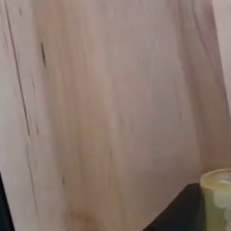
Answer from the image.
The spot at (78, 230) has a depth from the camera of 13.4 centimetres.
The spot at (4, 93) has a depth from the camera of 14.2 centimetres.
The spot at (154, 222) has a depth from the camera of 7.7 centimetres.
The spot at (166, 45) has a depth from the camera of 11.1 centimetres.
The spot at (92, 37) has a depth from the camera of 12.3 centimetres.
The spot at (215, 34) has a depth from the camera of 10.3 centimetres.
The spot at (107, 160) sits 12.5 centimetres from the camera.
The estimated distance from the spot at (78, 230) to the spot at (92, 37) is 7.2 centimetres.
